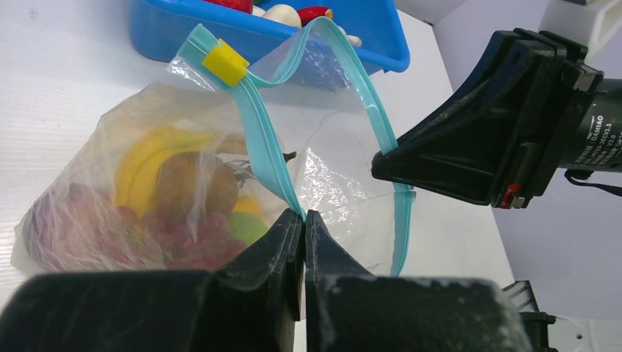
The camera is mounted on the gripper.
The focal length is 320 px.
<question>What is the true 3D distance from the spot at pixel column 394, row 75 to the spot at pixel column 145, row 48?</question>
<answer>Straight line: 49.5 centimetres.</answer>
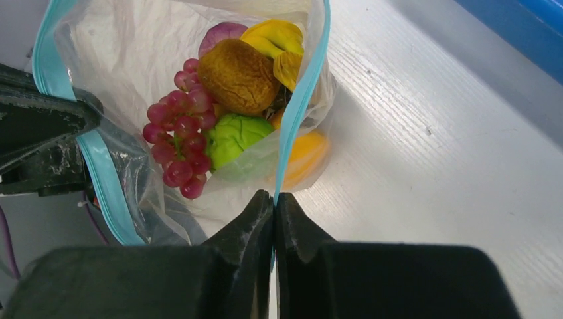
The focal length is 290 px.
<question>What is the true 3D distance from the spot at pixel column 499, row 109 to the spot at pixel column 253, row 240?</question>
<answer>Straight line: 30.3 centimetres.</answer>
